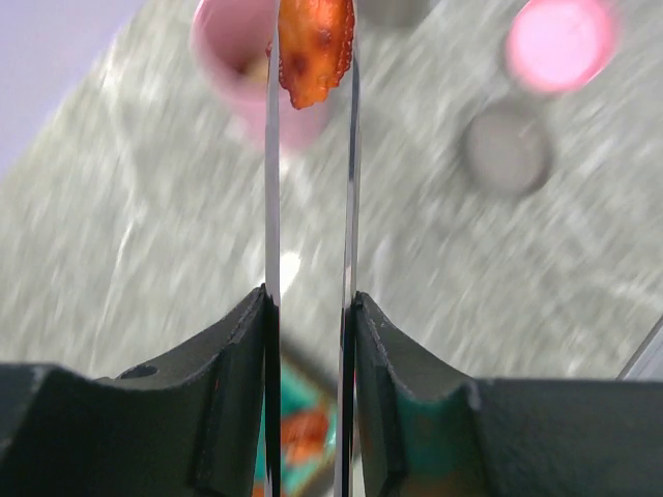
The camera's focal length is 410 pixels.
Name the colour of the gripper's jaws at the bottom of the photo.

Black

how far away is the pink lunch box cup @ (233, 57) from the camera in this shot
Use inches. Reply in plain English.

About 15.9 in.

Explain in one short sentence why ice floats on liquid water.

Ice floats because it is less dense than liquid water.

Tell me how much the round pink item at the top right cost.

Can't tell from the photo

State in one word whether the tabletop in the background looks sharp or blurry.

Blurry

